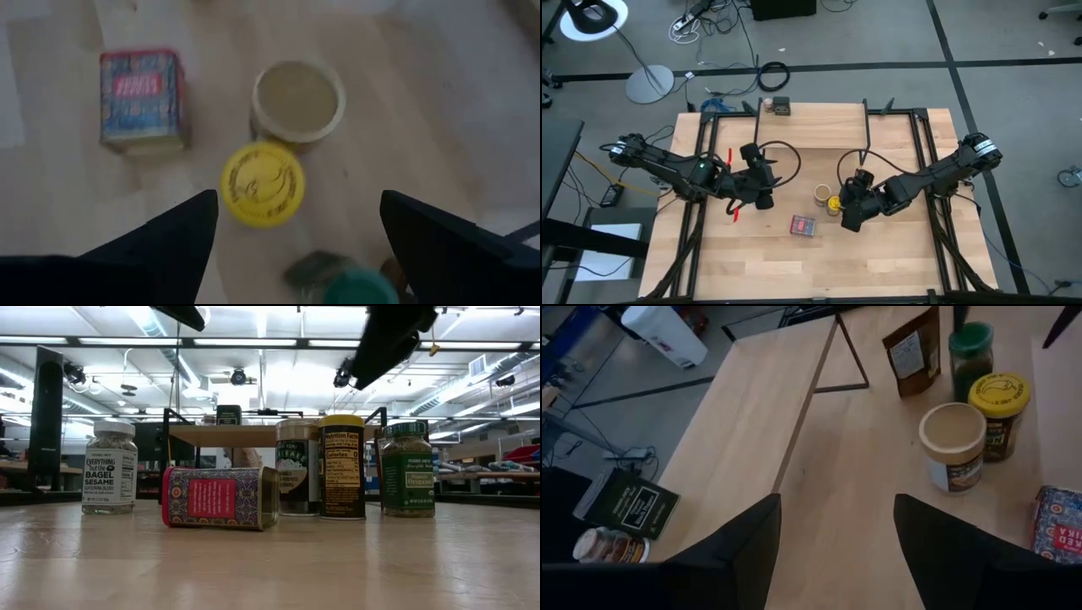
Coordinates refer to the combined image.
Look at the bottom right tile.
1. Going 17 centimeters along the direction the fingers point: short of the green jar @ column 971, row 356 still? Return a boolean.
True
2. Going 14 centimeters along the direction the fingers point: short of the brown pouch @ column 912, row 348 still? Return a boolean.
True
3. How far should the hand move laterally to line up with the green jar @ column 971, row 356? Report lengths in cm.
16.6 centimeters right.
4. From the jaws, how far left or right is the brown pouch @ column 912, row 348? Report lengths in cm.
It comes to 11.9 centimeters right.
